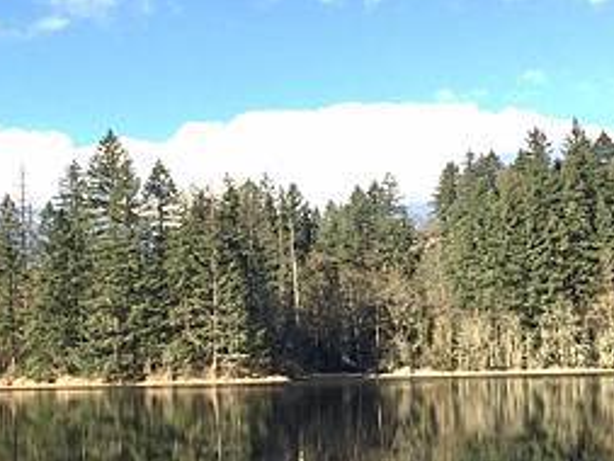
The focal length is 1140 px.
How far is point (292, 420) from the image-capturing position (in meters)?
46.3

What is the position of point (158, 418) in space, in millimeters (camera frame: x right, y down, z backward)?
(-6430, 8226, -49024)

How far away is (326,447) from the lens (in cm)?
3515

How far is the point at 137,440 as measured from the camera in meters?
38.8

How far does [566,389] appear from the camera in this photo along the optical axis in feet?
221

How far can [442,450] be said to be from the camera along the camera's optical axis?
111ft

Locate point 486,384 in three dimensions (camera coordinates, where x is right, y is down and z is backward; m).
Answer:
(12.16, 10.61, -79.21)

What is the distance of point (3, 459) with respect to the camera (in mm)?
34112

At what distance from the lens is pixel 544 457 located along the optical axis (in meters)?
30.9

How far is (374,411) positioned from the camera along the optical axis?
170 feet

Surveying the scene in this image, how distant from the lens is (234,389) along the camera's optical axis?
78051mm
